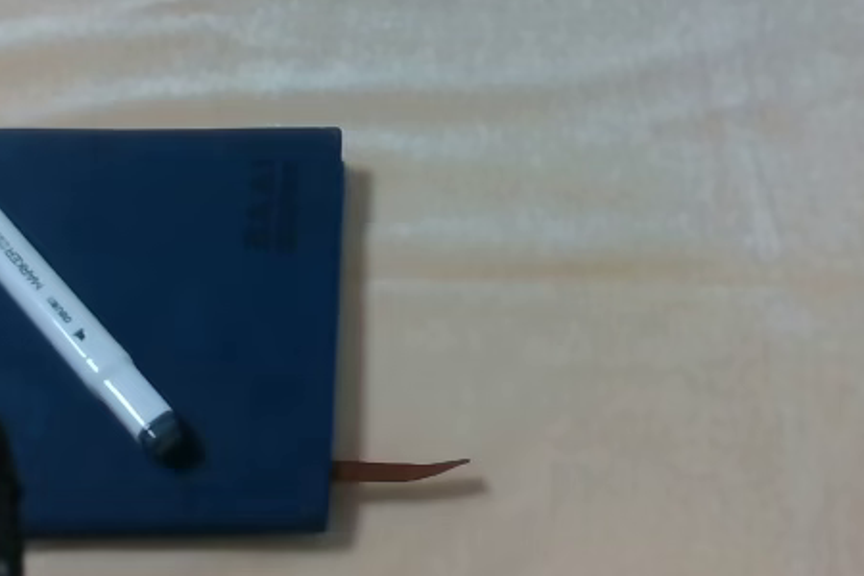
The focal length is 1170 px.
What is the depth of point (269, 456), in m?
0.370
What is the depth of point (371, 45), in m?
0.502
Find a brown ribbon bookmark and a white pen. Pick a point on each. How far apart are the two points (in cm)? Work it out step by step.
Brown ribbon bookmark: at (346, 471), depth: about 37.2 cm
White pen: at (12, 260), depth: about 39.3 cm
Gap in the image plane: about 13.1 cm
Depth gap = 39.3 - 37.2 = 2.1 cm
Total distance = sqrt(gap in the image plane^2 + depth gap^2) = sqrt(13.1^2 + 2.1^2) = 13.3 cm
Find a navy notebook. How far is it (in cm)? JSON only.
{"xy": [196, 239], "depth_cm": 41.6}
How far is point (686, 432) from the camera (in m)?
0.391
